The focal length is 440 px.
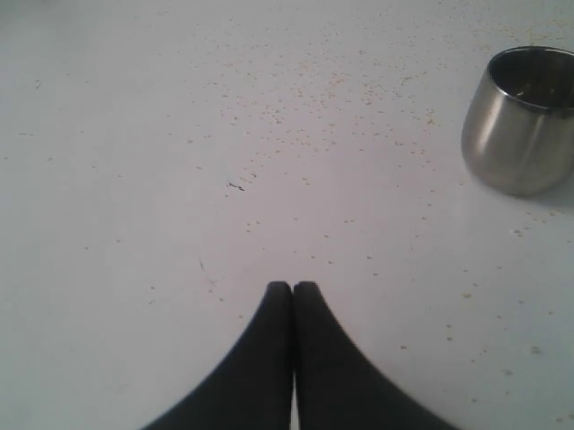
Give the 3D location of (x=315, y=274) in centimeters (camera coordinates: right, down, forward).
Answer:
(1.6, 3.5, 26.3)

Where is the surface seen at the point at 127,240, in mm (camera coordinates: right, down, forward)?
(-103, 17, 289)

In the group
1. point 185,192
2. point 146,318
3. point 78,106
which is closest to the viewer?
point 146,318

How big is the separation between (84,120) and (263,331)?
35.2 cm

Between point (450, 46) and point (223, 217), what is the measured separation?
0.289 meters

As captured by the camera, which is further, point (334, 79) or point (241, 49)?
point (241, 49)

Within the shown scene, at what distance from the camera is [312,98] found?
383mm

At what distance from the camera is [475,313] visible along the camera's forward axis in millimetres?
242

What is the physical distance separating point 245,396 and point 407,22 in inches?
18.74

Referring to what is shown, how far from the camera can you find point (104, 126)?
37.4 cm

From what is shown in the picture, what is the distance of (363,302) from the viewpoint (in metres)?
0.250

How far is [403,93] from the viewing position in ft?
1.248

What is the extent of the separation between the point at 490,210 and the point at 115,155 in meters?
0.275

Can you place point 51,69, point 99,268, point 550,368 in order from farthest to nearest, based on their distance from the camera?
1. point 51,69
2. point 99,268
3. point 550,368

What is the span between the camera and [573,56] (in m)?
0.269

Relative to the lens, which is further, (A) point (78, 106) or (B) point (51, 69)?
(B) point (51, 69)

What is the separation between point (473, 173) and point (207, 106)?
0.732 ft

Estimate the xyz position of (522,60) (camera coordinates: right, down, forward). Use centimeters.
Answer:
(14.7, -9.7, 27.9)

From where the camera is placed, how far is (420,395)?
0.216m

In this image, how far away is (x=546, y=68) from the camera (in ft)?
0.916

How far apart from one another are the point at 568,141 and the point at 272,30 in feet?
1.053

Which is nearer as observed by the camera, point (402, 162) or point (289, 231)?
point (289, 231)

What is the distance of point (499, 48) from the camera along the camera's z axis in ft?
1.373
